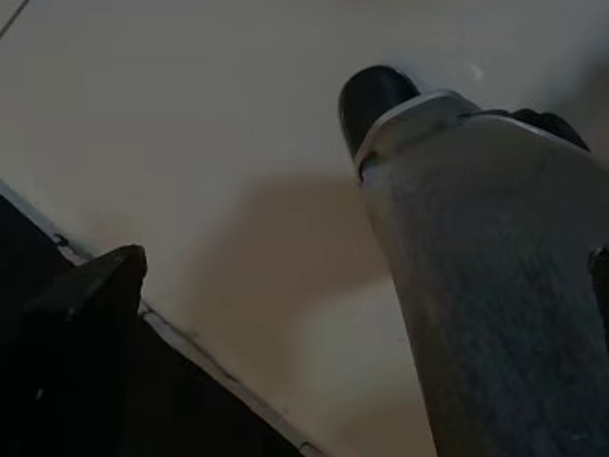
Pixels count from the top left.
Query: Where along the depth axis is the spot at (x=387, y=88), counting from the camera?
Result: around 58.3 centimeters
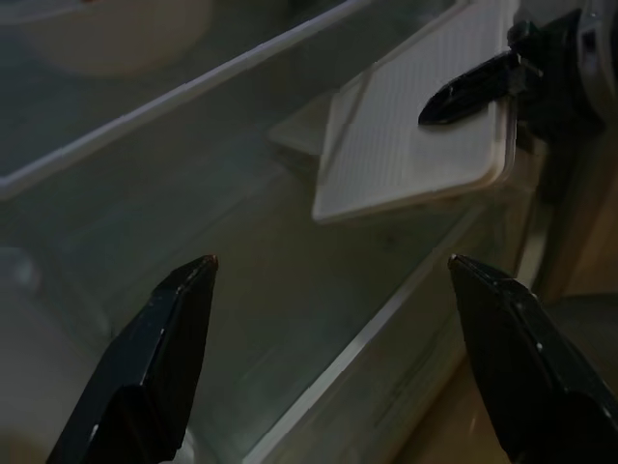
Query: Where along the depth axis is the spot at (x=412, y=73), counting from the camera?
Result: around 33.4 centimeters
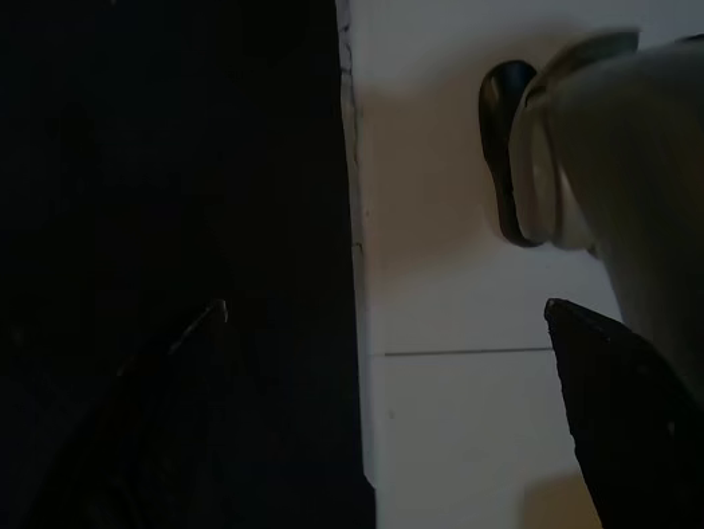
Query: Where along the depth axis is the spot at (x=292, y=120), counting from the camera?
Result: around 54.6 centimeters
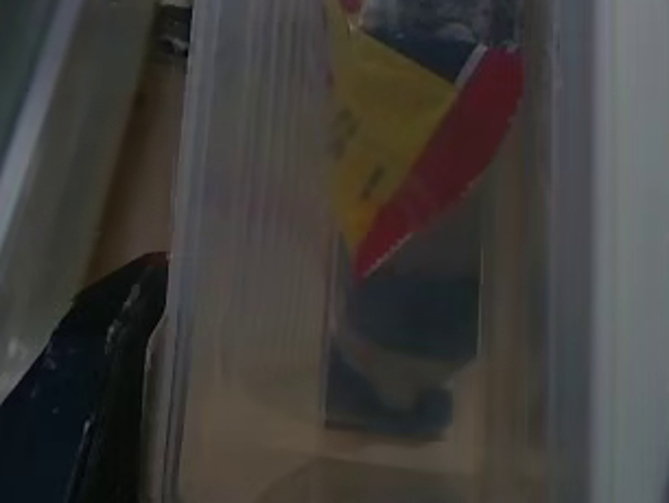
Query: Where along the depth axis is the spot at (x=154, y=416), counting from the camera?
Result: around 9.0 centimeters
